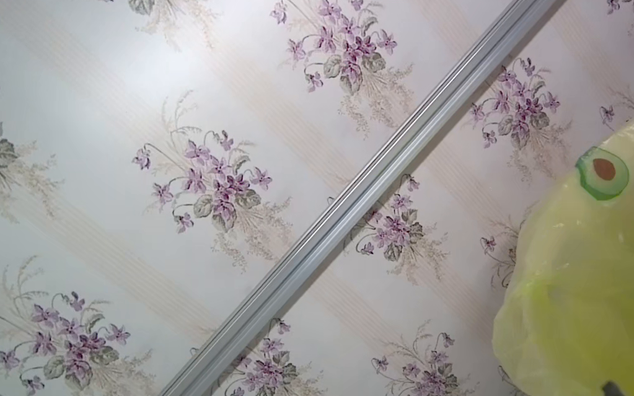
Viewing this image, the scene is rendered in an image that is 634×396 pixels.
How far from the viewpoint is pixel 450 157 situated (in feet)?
1.670

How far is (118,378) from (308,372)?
208 millimetres

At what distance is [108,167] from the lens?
0.491 metres

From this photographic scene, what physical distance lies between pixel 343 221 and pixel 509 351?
25.1 centimetres

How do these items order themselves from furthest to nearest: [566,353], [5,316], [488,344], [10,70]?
[488,344] > [5,316] > [10,70] > [566,353]

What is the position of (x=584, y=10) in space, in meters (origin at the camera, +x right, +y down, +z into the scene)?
(0.344, -0.226, 0.478)

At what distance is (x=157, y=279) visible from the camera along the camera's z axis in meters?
0.513

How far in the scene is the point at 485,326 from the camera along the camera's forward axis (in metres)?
0.547

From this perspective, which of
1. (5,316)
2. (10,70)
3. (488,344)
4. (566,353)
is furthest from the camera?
(488,344)

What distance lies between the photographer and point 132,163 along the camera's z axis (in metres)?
0.493

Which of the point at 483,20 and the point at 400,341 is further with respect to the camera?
the point at 400,341

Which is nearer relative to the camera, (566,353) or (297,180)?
(566,353)

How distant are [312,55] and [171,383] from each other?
0.381 meters

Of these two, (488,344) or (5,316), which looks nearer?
(5,316)

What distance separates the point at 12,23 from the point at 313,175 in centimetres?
31.8

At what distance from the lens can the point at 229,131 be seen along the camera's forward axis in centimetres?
49.3

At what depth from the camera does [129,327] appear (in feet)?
1.693

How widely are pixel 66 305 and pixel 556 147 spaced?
60.8 centimetres

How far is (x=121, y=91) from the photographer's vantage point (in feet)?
1.575

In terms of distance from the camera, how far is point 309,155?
19.76 inches

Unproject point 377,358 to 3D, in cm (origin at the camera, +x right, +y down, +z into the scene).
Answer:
(8.2, 19.3, 53.4)

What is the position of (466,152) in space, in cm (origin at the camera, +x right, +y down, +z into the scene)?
(19.3, -5.4, 50.9)

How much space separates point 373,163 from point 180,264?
0.797 ft
